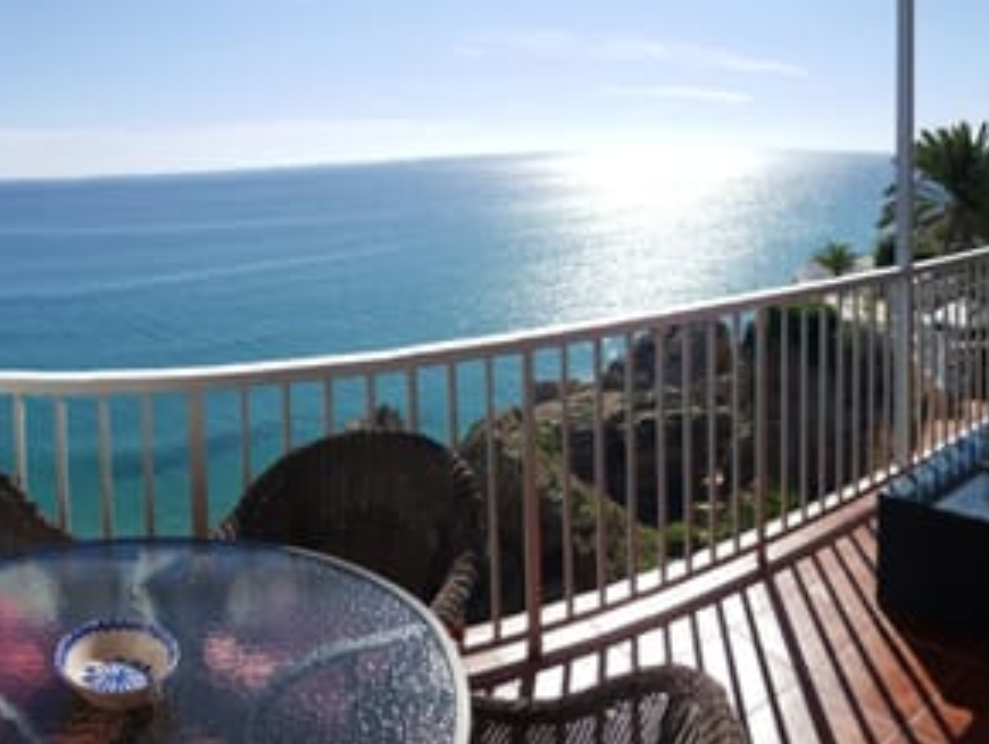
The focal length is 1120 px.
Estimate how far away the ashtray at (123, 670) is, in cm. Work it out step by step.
Edges: (53, 661), (177, 661)
Physical size ≈ 19.1 cm
Apparent size = 177 - 53 = 124 px
Depth = focal length * physical size / apparent size = 1120 * 19.1 / 124 = 172.5 cm
